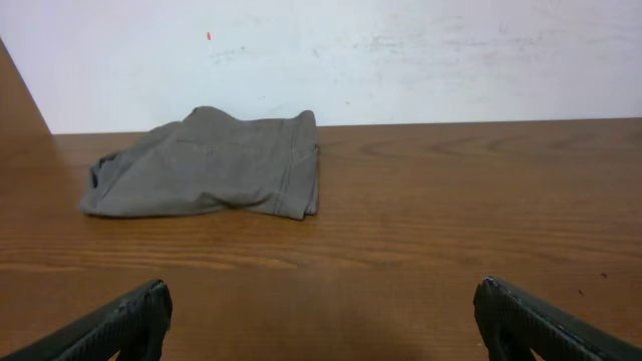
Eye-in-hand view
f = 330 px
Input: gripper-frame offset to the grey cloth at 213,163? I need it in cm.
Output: Left by 14.9 centimetres, down by 10.0 centimetres, forward by 33.4 centimetres.
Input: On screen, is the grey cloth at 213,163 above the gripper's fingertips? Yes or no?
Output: Yes.
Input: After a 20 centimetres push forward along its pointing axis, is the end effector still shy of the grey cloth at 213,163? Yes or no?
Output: Yes.
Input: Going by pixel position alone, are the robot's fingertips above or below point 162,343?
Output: Above.
